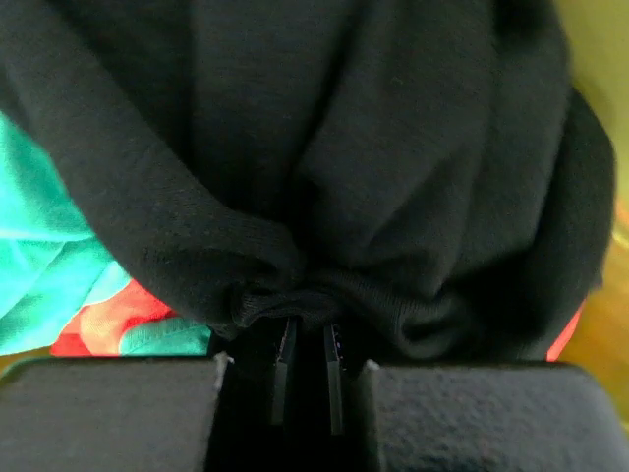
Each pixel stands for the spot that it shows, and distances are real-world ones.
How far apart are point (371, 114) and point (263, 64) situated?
0.032 meters

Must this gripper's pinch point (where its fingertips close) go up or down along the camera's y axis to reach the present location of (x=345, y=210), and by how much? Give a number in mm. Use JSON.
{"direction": "up", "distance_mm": 26}

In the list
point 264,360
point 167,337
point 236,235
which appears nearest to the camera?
point 264,360

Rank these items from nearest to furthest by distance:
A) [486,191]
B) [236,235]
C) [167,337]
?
[236,235] → [486,191] → [167,337]

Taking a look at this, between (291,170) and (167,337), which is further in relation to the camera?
(167,337)

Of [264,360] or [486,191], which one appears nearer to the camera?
[264,360]

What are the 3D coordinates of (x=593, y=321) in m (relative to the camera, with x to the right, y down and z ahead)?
(0.139, 0.040, 0.192)

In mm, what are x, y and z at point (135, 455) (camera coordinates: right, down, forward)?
(-14, 16, 29)

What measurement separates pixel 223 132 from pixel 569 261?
11.5cm

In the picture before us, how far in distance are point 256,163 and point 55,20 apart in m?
0.058

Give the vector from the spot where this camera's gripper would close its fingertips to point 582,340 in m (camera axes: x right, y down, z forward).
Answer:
(0.139, 0.034, 0.048)

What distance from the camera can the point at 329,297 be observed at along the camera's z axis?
10.6cm

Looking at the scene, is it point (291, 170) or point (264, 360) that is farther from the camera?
point (291, 170)

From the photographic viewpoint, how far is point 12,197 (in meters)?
0.090

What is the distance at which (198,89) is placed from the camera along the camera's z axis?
0.105 meters

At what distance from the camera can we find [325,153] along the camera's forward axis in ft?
0.347

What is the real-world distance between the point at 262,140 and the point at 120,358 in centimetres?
8.3

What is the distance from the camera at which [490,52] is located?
108mm

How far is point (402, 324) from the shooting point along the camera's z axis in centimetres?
11.0

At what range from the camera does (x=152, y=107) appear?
4.16 inches

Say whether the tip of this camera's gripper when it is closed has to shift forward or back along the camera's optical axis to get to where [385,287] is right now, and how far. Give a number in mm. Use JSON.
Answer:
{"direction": "back", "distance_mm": 38}

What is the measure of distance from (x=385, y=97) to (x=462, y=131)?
0.080 feet

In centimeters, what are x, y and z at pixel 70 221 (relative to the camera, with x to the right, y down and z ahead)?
(-6.4, -0.5, 10.0)

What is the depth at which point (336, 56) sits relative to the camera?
10.5 cm

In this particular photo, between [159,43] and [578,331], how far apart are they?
22.8 centimetres

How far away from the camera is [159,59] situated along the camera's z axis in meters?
0.105

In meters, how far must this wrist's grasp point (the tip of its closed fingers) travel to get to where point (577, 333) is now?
0.151
